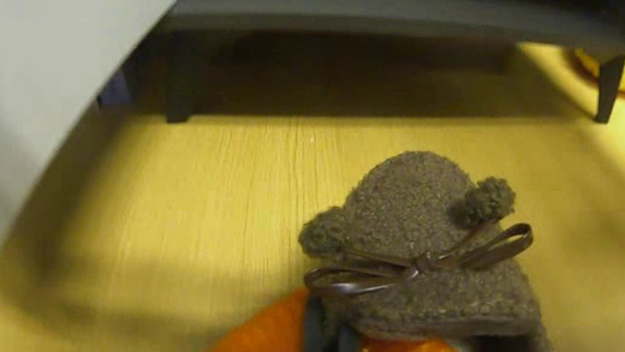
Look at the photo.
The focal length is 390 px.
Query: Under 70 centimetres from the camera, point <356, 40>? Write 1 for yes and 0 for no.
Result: 1
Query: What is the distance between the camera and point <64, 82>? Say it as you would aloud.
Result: Thirteen centimetres.
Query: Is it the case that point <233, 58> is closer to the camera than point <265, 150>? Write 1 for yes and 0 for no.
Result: 0
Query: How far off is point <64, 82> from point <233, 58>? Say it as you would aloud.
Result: Thirty centimetres.
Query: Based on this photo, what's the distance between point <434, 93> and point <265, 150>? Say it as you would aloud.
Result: Nineteen centimetres.
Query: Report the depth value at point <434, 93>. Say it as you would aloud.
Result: Thirty-eight centimetres.
